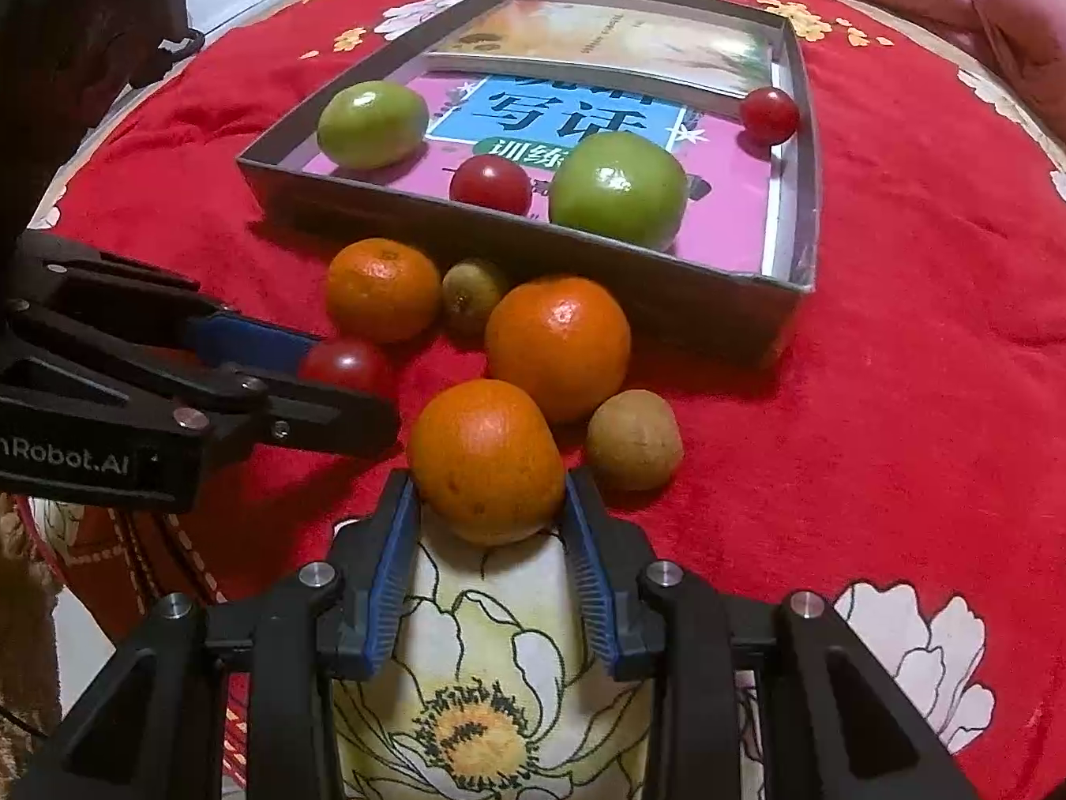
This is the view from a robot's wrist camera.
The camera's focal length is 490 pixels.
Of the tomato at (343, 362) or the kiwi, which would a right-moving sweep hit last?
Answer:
the kiwi
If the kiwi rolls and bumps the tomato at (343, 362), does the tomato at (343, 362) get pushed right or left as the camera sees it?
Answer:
left
